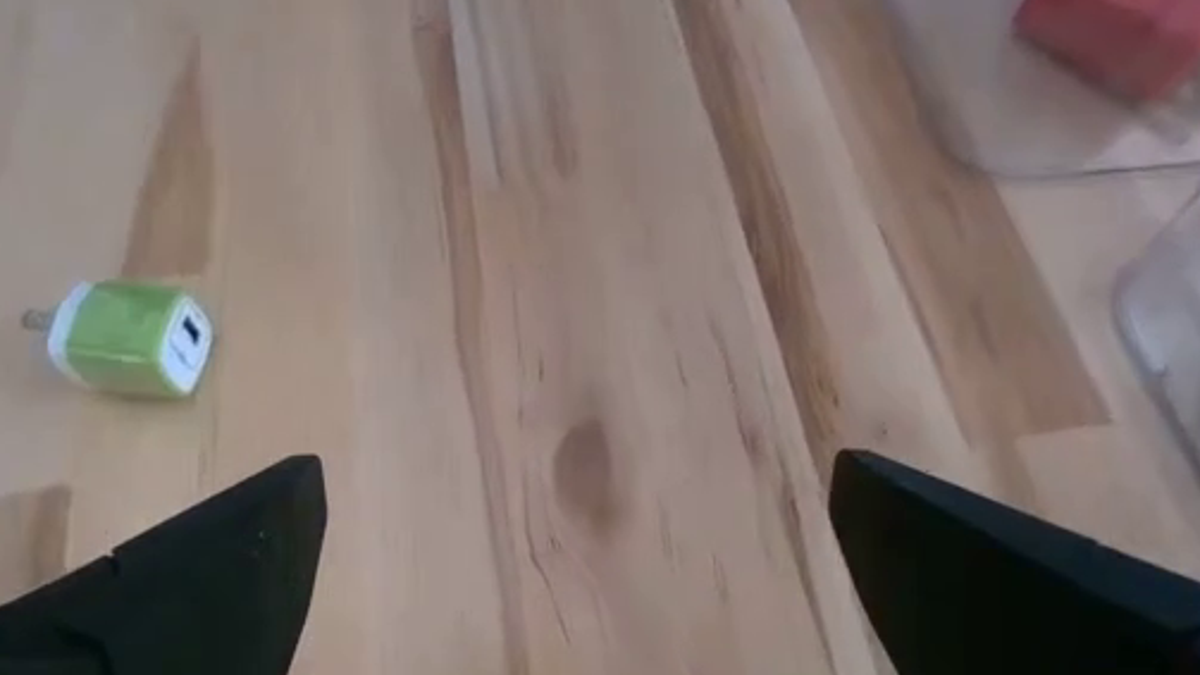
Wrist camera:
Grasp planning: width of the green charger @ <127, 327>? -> Approx. 0.033 m.
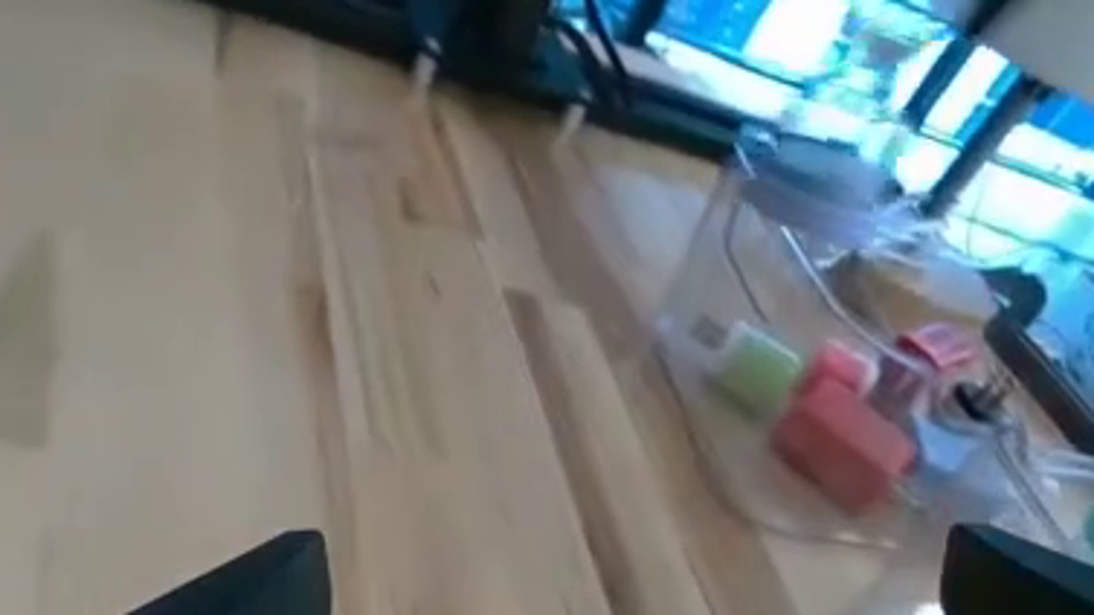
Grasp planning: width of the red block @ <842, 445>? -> Approx. 0.059 m.
